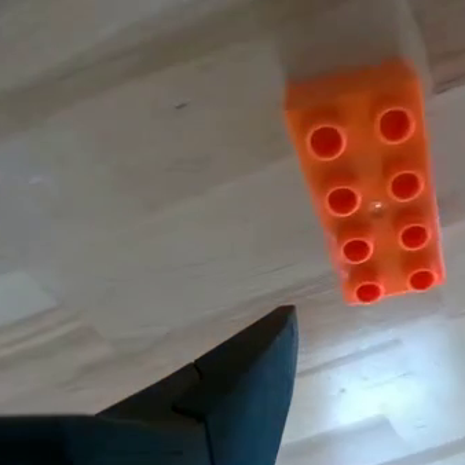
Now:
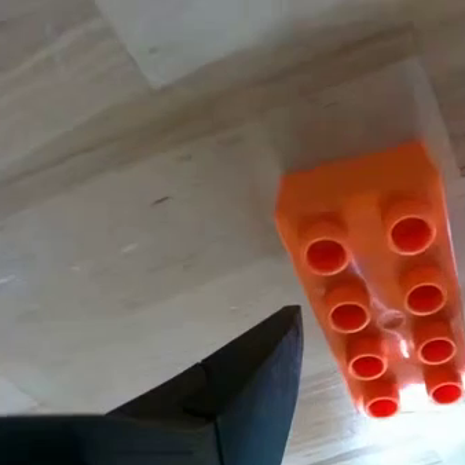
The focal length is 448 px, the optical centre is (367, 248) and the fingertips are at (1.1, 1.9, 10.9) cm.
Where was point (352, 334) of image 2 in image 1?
[345, 219]
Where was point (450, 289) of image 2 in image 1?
[426, 181]
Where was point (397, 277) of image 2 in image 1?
[383, 168]
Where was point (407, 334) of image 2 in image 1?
[390, 224]
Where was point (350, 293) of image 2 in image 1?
[344, 180]
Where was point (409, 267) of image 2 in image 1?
[392, 159]
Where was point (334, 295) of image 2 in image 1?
[331, 182]
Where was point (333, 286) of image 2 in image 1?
[330, 175]
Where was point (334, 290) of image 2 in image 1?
[331, 178]
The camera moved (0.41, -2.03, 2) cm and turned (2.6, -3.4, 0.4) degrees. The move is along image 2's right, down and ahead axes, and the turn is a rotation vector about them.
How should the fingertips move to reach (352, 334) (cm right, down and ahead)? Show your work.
Same point in image 1: (345, 219)
Lens distortion: small
Without the rotation = (345, 219) rotated by (-2.6, 3.4, -0.4) degrees = (371, 239)
Shift in y = 239 - 334 = -95 px
Pixels from centre = 239 - 248 = -9 px
Depth = (focal length × move down - pixels from centre × move ahead) / shift = (448 × (-2.03) - (-9) × 2) / (-95) = (-909.44 - (-18)) / (-95) = -891.44 / (-95) = 9.4 cm
Right of the camera = (x - centre x) × depth / focal length = (352 - 367) × 9.4 / 448 = -0.3 cm
Down from the camera = (y - centre y) × depth / focal length = (334 - 248) × 9.4 / 448 = 1.8 cm
From the fingertips = (right, down, depth) - fingertips = (-0.3, 1.8, 9.4) - (1.1, 1.9, 10.9) = (-1.4, -0.1, -1.5) cm
Between the fingers? yes
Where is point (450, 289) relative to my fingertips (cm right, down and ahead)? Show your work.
Same point in image 1: (426, 181)
Lens distortion: small
Without the rotation = (426, 181) rotated by (-2.6, 3.4, -0.4) degrees = (452, 201)
Shift in y = 201 - 289 = -88 px
Pixels from centre = 201 - 248 = -47 px
Depth = (focal length × move down - pixels from centre × move ahead) / shift = (448 × (-2.03) - (-47) × 2) / (-88) = (-909.44 - (-94)) / (-88) = -815.44 / (-88) = 9.3 cm
Right of the camera = (x - centre x) × depth / focal length = (450 - 367) × 9.3 / 448 = 1.7 cm
Down from the camera = (y - centre y) × depth / focal length = (289 - 248) × 9.3 / 448 = 0.9 cm
From the fingertips = (right, down, depth) - fingertips = (1.7, 0.9, 9.3) - (1.1, 1.9, 10.9) = (0.6, -1.0, -1.6) cm
Between the fingers? maybe
